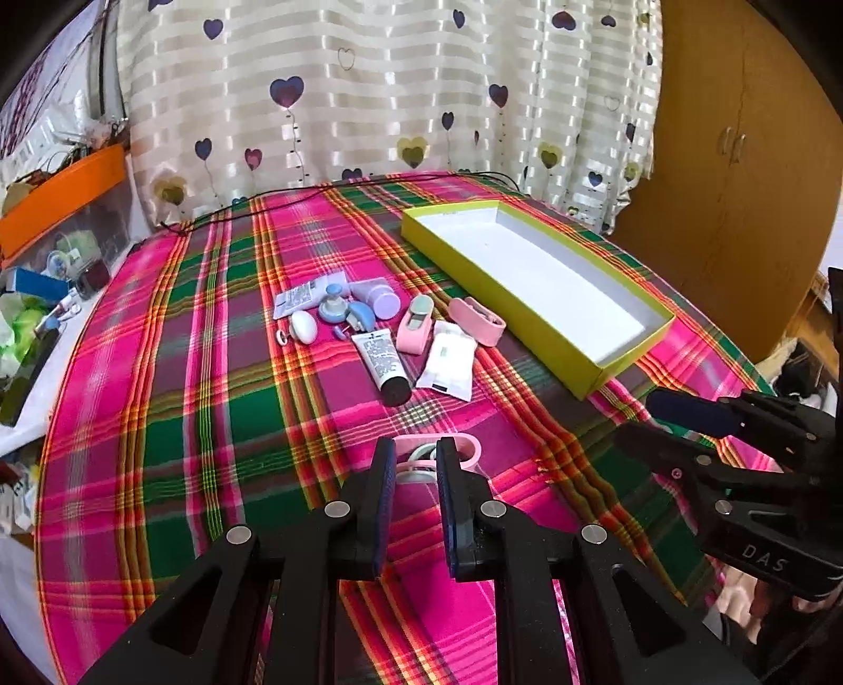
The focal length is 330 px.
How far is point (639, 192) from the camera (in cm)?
81.4
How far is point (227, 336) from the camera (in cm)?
24.3
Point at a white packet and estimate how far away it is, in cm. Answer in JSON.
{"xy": [449, 364], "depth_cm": 22.1}
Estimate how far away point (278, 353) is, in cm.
23.1
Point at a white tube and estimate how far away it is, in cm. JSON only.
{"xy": [375, 348], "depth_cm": 22.1}
